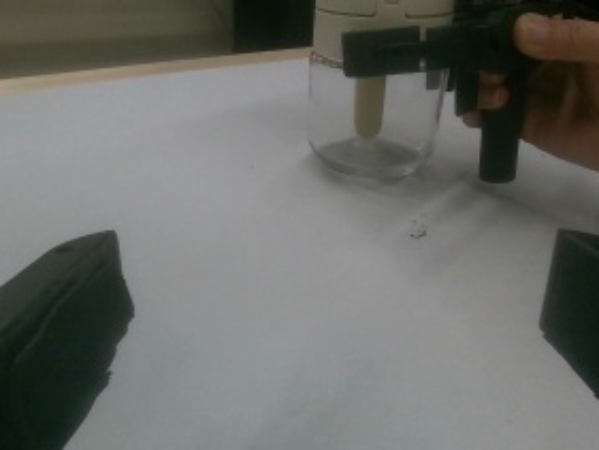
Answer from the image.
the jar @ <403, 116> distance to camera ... 26.8 centimeters
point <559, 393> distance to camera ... 18.4 centimeters
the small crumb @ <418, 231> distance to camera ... 26.9 centimeters
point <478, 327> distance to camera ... 20.9 centimeters
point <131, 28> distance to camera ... 154.5 centimeters
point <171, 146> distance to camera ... 31.3 centimeters
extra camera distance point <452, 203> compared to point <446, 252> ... 4.9 centimeters
